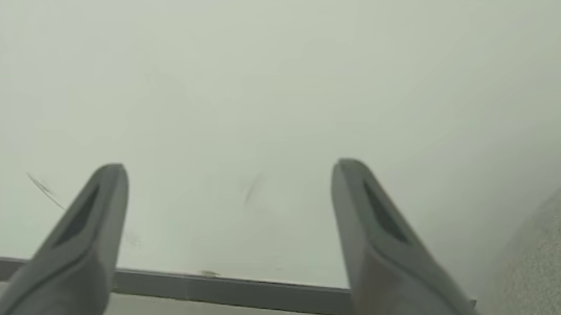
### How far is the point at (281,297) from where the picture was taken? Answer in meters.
0.584 meters

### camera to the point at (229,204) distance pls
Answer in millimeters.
514 millimeters

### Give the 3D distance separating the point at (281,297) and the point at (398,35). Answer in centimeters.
31.8 centimeters

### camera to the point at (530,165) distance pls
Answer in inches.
17.9 inches

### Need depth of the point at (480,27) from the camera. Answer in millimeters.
398 millimeters

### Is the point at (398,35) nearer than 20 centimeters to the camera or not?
No

